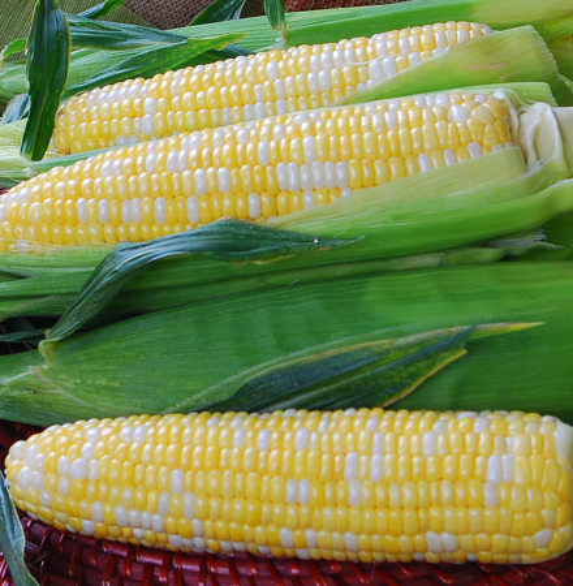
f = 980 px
Query: The dark green leaf @ (358, 371) — how long is it?
a. 10 cm
b. 18 cm
Result: a. 10 cm
Query: Looking at the picture, what's the actual width of the dark green leaf @ (358, 371)? Use cm. Roughly is fine.
Result: 2 cm.
Query: Estimate how far the shucked corn cob @ (245, 89) lies from the green leaf blade @ (181, 244) in the physical scene.
a. 8 cm
b. 16 cm
c. 4 cm
d. 2 cm
Result: a. 8 cm
Query: I'm trying to figure out if the shucked corn cob @ (245, 89) or the green leaf blade @ (181, 244) is closer to the camera. Which?
a. the green leaf blade
b. the shucked corn cob
Result: a. the green leaf blade
Query: Range to the dark green leaf @ (358, 371)?
a. 15 cm
b. 30 cm
Result: b. 30 cm
